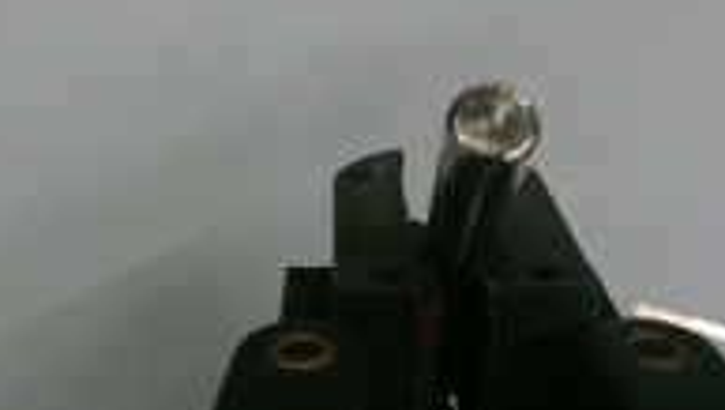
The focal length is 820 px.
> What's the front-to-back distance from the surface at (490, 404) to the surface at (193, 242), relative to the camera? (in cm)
Just about 7.8 centimeters.
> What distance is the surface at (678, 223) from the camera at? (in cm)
Estimated at 17.4 centimeters.
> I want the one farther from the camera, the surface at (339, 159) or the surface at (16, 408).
That would be the surface at (339, 159).
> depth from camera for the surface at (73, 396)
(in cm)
Estimated at 14.4 centimeters.
